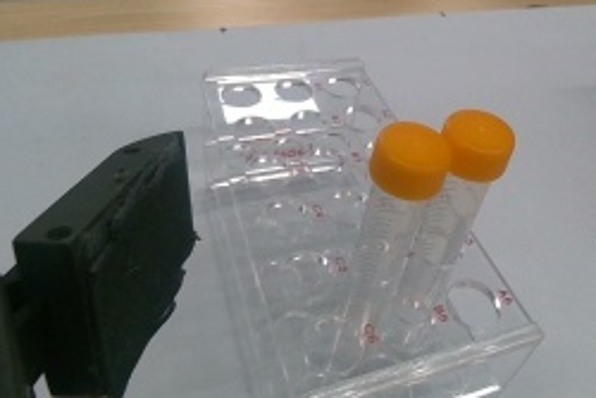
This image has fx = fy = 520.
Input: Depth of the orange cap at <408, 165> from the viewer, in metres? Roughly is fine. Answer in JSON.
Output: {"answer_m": 0.13}
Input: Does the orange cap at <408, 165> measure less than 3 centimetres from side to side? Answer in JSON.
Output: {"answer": true}
